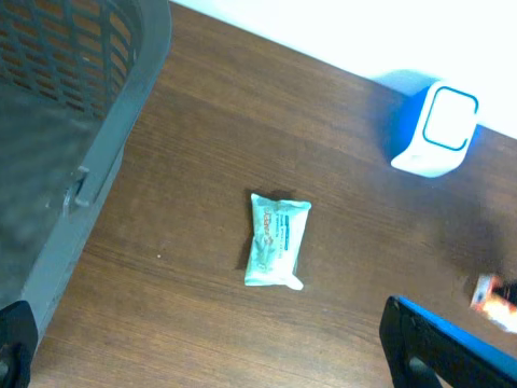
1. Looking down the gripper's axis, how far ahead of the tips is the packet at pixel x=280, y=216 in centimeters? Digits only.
35.8
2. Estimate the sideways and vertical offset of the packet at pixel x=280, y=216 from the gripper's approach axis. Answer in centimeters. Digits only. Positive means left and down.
[-9.7, 17.0]
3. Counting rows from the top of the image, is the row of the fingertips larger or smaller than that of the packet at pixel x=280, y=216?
larger
